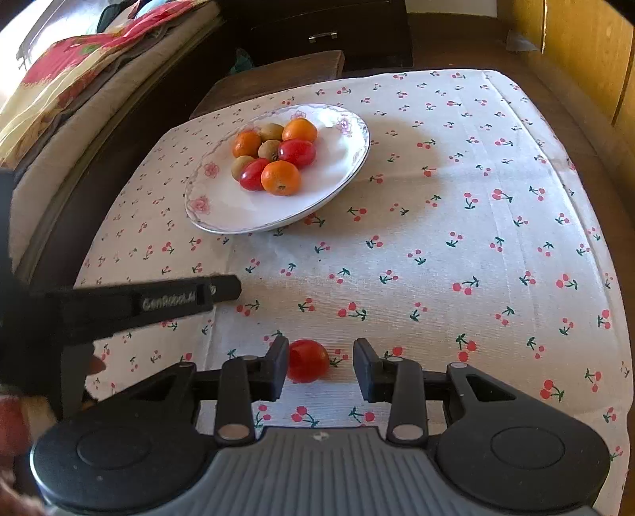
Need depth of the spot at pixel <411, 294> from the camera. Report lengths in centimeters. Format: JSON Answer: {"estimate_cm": 19.3}
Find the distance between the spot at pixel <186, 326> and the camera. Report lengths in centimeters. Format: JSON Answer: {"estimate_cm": 23.0}
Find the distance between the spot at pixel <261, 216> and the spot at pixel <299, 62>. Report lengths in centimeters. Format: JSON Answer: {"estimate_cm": 38.8}
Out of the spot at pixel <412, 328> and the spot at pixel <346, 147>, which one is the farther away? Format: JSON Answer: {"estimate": "spot at pixel <346, 147>"}
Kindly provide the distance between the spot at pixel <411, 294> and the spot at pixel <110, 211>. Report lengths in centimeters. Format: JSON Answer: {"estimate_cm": 42.8}
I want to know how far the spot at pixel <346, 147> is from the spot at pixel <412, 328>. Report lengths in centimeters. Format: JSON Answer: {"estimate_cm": 18.1}
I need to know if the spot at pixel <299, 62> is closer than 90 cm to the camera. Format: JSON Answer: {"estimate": true}
